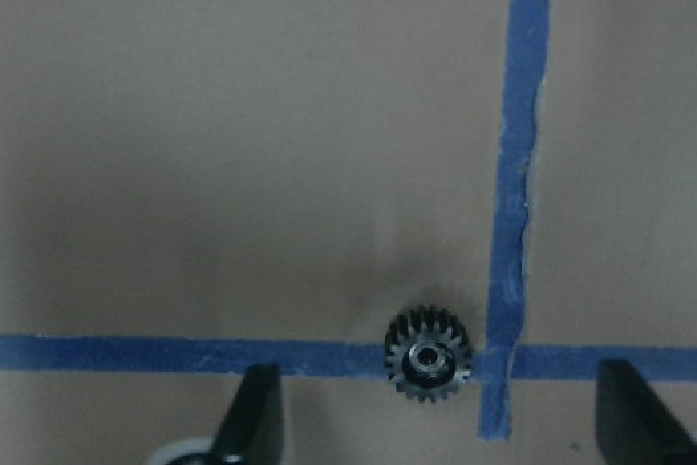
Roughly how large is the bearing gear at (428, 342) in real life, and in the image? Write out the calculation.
Physical size ≈ 2.2 cm
Opposite edges: (428, 308), (428, 397)
Size in pixels = 397 − 308 = 89 px
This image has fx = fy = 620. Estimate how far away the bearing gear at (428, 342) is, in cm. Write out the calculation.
Depth = focal length × physical size / size in pixels = 620 × 2.2 / 89 = 15.3 cm
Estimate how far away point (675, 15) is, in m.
0.148
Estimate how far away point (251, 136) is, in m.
0.152
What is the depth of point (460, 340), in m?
0.155
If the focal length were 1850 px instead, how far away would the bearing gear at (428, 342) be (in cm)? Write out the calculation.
Depth = focal length × physical size / size in pixels = 1850 × 2.2 / 89 = 45.7 cm
